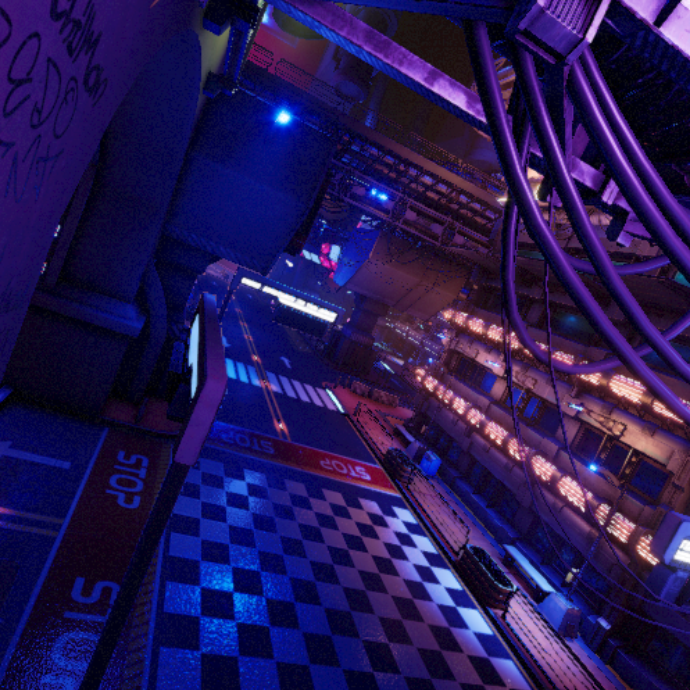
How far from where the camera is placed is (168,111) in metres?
12.6

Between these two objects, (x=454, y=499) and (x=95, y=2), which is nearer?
(x=95, y=2)

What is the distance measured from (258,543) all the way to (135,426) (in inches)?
271

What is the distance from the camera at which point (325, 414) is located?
2962 centimetres

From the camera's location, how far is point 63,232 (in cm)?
1487

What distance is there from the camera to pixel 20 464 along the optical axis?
1304 centimetres

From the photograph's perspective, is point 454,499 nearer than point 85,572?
No

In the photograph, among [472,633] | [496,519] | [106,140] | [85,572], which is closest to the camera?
[85,572]

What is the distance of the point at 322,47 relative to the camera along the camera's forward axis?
6971 centimetres

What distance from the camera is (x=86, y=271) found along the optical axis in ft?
51.6

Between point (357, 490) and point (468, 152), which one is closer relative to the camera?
point (357, 490)

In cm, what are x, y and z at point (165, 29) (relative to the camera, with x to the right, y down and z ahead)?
(-224, -394, 506)

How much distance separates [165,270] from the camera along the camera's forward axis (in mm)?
19970

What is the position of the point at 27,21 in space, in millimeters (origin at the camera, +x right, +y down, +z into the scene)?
(-1701, -1729, 2116)

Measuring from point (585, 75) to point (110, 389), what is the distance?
18.9 m

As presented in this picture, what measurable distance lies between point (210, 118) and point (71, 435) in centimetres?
1238

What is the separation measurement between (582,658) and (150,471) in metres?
16.1

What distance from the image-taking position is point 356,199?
34.8 meters

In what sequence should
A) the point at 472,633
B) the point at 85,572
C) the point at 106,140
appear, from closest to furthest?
the point at 85,572
the point at 106,140
the point at 472,633

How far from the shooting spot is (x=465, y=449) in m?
26.1

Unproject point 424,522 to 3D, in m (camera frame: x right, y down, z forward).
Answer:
(3.46, 7.88, 21.14)

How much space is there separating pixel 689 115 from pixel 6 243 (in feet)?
16.8

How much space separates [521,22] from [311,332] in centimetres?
1844
